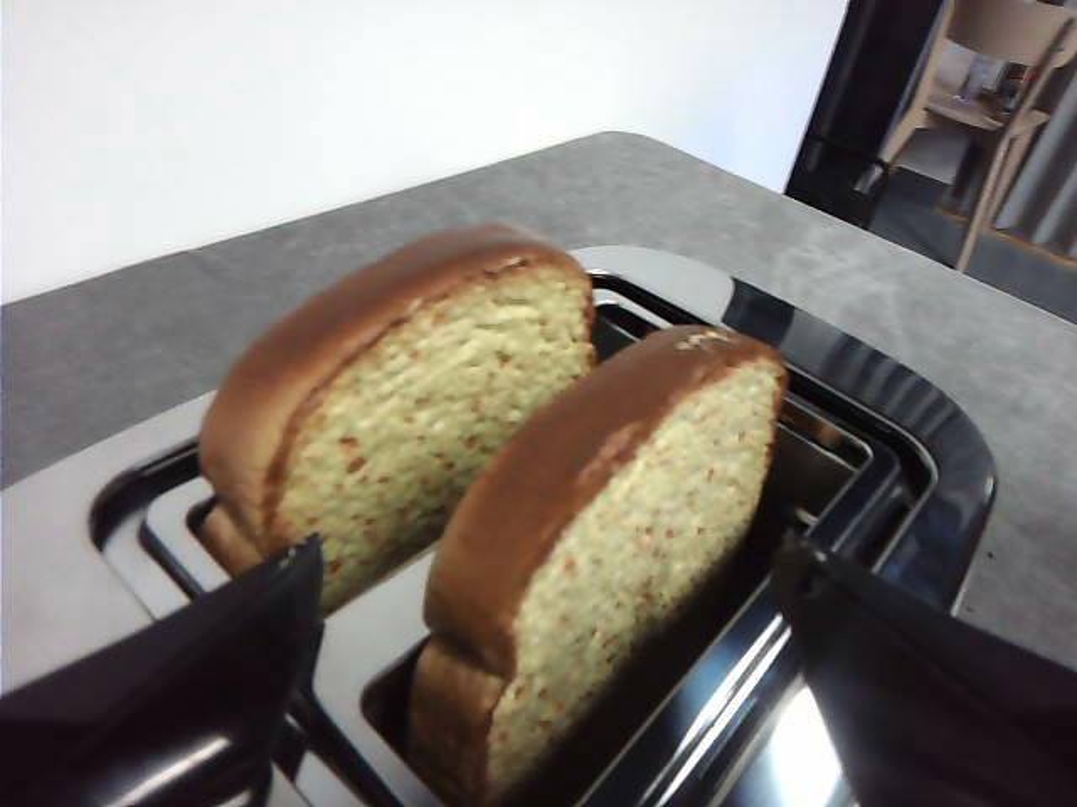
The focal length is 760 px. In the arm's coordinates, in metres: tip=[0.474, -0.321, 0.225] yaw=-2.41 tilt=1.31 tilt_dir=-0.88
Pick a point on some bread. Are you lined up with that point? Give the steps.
Bread: pixel (598, 538)
Spot straight below the gripper: (550, 558)
Offset right in the image ≈ 0.006 m
Offset up in the image ≈ -0.002 m
Image right, in the arm's axes = (cos(yaw), sin(yaw)) = (cos(-2.41), sin(-2.41)) = (-0.744, -0.668)
Image up, in the arm's axes = (-sin(yaw), cos(yaw)) = (0.668, -0.744)
Move = offset right * image right + offset up * image up = 0.006 * (-0.744, -0.668) + (-0.002) * (0.668, -0.744) = (-0.006, -0.003) m
New position = tip + move = (0.474, -0.321) + (-0.006, -0.003) = (0.468, -0.324) m
Length of the move = sqrt((-0.006)^2 + (-0.003)^2) = 0.007 m
Lined up (within 0.02 m)? 0.007 < 0.02, so yes
